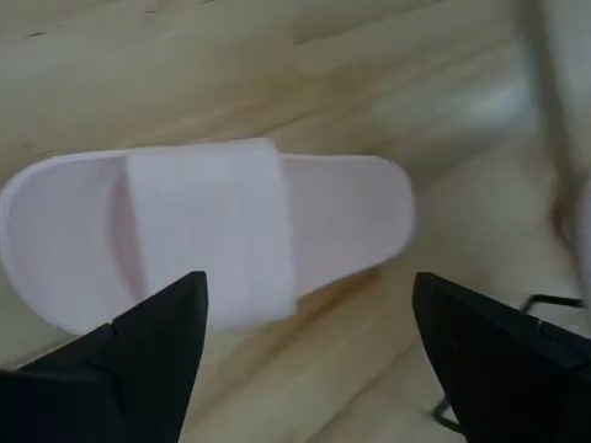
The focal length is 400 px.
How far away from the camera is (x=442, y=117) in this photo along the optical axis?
0.368 meters

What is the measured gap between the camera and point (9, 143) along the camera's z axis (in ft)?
0.597

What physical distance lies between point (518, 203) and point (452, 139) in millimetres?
129

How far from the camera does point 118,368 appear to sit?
58mm

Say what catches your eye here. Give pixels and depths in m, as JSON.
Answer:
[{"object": "loose slide", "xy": [207, 241], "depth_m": 0.179}]

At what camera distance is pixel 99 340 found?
66 mm

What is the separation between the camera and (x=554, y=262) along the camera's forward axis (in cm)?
48.5

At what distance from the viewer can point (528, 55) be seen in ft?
0.592

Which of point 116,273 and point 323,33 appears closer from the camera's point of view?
point 116,273

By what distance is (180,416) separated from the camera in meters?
0.084

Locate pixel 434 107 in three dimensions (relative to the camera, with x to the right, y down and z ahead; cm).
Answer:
(12.3, -10.1, 36.1)

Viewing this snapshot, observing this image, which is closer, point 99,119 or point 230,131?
point 99,119

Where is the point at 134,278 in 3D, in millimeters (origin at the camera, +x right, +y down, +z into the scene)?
(-79, 28, 191)

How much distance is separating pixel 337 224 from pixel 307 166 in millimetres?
44

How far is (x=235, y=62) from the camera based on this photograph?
0.250 metres

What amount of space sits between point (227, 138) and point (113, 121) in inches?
2.62

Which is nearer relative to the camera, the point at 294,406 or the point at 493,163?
the point at 294,406

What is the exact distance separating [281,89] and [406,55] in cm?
13.6
